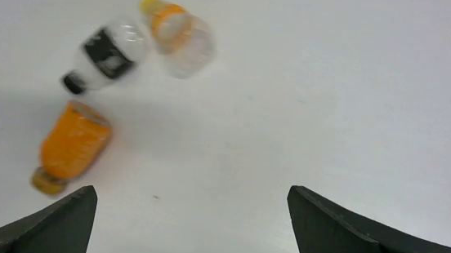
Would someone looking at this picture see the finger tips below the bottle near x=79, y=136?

yes

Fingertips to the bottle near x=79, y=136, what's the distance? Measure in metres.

0.264

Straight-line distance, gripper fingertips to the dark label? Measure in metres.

0.343

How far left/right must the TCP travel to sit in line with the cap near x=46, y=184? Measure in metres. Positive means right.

-0.179

